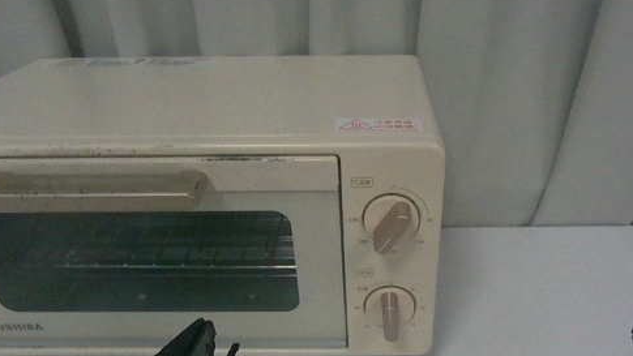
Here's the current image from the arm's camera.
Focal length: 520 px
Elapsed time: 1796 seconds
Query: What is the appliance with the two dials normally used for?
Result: Toasting or heating food
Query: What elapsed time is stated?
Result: 1796 seconds
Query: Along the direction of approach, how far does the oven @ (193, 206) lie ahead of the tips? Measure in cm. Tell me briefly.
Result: 17.6 cm from the fingertips.
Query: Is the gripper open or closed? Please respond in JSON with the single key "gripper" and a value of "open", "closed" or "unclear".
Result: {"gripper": "unclear"}
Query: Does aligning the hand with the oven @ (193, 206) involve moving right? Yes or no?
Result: No.
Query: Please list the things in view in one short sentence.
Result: A cream toaster oven, a pale curtain, a white surface and part of a black gripper are in view.
